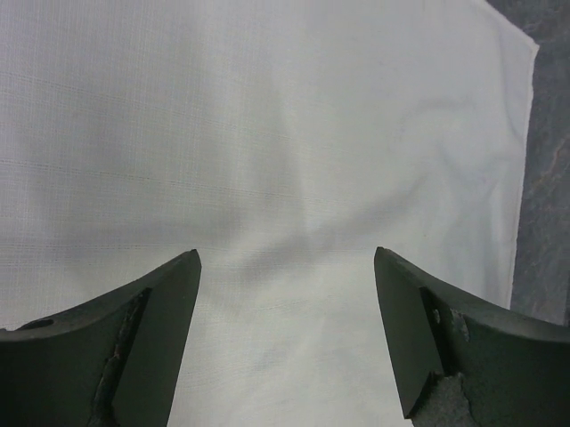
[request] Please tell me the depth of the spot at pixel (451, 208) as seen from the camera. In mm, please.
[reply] It's about 335 mm away.
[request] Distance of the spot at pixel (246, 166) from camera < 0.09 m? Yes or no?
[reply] No
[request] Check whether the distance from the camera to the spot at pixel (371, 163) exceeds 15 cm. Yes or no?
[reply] Yes
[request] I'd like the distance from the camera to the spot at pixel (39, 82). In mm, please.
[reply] The spot at pixel (39, 82) sits about 155 mm away.
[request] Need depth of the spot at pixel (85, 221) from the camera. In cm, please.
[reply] About 16.9 cm from the camera.
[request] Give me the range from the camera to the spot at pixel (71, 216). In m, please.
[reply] Looks like 0.166 m.
